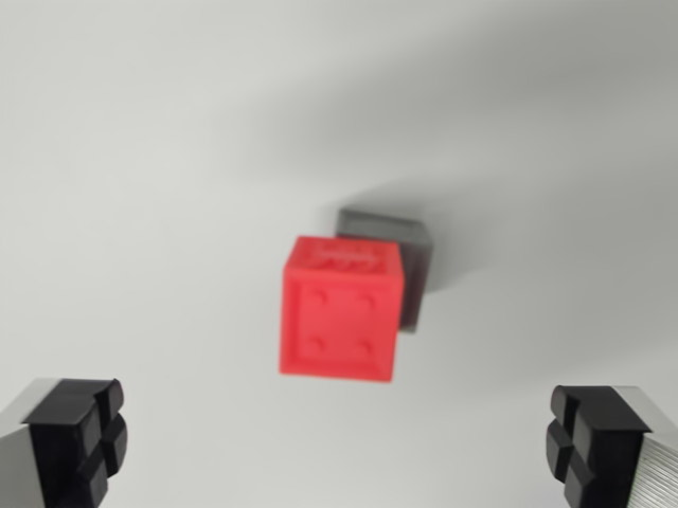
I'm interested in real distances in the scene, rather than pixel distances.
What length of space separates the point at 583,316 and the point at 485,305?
0.210 feet

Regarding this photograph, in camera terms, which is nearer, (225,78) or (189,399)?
(225,78)

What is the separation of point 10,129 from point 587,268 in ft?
1.191

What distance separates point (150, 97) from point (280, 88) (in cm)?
7.6

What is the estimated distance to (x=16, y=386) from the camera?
375 mm

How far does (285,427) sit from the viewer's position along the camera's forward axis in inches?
15.04

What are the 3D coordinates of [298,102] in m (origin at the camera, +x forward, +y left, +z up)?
(0.314, 0.029, 0.090)

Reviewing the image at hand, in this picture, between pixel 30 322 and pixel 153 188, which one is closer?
pixel 153 188

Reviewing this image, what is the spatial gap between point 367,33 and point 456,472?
304 millimetres

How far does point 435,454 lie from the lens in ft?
1.270

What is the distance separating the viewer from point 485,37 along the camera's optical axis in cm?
30.2

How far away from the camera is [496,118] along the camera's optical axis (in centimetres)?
31.5

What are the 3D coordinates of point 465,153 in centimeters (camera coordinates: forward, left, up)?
(32.2, -7.1, 6.1)

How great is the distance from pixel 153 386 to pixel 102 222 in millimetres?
119

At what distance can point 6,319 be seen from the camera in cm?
35.9

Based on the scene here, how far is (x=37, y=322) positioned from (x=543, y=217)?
0.335 metres

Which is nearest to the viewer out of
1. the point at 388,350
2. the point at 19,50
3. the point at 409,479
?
the point at 388,350

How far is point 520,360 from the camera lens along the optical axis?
363 mm

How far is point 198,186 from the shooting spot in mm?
330

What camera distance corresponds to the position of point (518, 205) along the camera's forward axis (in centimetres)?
33.1

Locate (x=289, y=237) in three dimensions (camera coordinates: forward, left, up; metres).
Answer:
(0.339, 0.037, 0.011)

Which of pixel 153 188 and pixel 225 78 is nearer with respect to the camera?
pixel 225 78

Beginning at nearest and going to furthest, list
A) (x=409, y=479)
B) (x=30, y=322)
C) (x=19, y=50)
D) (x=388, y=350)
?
(x=388, y=350), (x=19, y=50), (x=30, y=322), (x=409, y=479)
